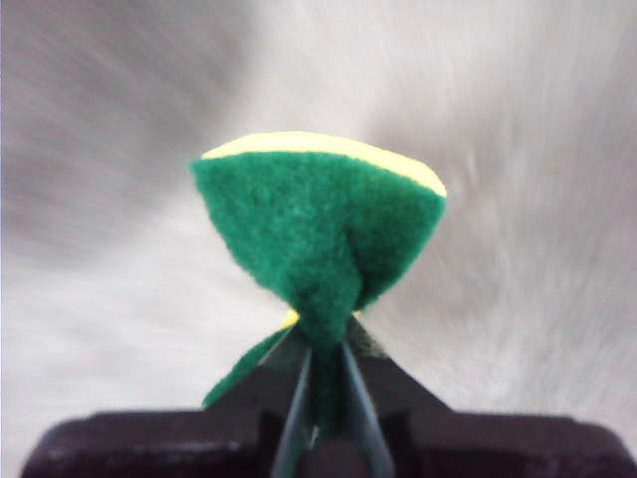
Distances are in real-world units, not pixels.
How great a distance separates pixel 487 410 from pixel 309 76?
7.11 inches

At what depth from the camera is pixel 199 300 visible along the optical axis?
22.1cm

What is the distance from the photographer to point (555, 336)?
209 mm

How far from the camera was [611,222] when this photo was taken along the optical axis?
20.9cm

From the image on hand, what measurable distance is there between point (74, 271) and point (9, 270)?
0.108ft

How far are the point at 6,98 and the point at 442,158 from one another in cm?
22.0

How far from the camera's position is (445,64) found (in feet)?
0.707

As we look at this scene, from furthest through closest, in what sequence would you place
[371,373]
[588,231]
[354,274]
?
[588,231], [354,274], [371,373]

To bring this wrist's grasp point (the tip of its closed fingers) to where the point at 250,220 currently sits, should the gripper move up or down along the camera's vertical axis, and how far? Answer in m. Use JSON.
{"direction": "up", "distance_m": 0.030}

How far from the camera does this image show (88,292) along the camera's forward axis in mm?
225

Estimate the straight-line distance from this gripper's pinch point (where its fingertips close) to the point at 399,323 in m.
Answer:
0.088

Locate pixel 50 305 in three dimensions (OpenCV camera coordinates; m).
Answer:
(-0.138, 0.034, 0.226)

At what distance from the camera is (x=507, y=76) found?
213 millimetres

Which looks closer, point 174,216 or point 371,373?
point 371,373

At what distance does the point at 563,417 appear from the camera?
2.33 inches

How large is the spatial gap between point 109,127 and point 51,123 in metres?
0.030

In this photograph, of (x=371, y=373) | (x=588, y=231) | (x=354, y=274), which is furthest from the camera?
(x=588, y=231)

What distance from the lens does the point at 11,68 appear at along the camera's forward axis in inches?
8.90

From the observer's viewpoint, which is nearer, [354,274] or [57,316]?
[354,274]

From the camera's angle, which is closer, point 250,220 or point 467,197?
point 250,220

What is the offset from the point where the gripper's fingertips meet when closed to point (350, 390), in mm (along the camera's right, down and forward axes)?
(5, 6, -39)

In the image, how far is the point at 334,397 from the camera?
0.111 m

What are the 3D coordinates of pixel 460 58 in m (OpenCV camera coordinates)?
(0.064, -0.086, 0.215)

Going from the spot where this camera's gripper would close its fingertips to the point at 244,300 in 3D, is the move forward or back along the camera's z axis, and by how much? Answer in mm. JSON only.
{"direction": "forward", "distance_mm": 86}

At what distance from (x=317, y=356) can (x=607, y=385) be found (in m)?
0.170

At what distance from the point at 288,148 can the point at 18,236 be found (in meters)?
0.178

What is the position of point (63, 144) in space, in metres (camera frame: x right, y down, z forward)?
(-0.131, -0.046, 0.225)
